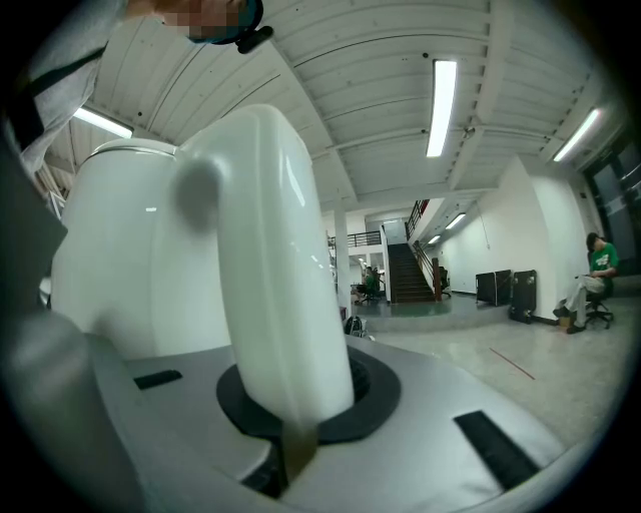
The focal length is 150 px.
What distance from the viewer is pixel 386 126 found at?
4.206 feet

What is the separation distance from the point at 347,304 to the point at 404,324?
1029 mm

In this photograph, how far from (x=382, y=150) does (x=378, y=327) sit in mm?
2668

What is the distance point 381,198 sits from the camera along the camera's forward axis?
8.372ft

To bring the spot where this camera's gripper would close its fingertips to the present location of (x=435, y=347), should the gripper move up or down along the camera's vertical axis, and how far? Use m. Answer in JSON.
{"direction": "down", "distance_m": 1.069}

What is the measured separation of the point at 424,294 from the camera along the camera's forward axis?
3476 mm

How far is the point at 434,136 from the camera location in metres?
0.989

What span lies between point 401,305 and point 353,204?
2506mm

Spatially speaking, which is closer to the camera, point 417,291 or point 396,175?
point 396,175

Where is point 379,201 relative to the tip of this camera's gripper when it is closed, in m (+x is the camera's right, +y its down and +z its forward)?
(1.067, -1.073, 2.460)

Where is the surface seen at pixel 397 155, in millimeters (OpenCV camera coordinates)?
(1032, -1385, 1696)

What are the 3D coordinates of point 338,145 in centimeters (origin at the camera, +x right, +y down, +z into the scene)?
(18.2, -120.6, 140.4)

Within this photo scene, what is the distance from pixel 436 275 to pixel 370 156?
3175mm

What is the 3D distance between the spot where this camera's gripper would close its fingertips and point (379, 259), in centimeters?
622.8

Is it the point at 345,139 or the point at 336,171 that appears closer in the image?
the point at 345,139

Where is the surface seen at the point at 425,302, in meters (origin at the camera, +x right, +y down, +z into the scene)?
(2.514, 1.075, 3.152)

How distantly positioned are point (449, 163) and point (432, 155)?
90.0 centimetres

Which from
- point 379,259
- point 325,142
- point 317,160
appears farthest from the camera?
point 379,259

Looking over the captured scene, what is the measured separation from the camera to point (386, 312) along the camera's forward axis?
9.093 feet

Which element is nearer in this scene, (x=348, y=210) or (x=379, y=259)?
(x=348, y=210)

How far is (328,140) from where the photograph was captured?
1391 millimetres

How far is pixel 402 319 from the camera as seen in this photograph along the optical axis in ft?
7.257

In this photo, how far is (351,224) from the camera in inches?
225.86

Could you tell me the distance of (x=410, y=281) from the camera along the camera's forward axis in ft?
12.997

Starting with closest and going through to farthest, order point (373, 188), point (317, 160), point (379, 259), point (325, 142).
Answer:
1. point (325, 142)
2. point (317, 160)
3. point (373, 188)
4. point (379, 259)

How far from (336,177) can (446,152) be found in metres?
1.674
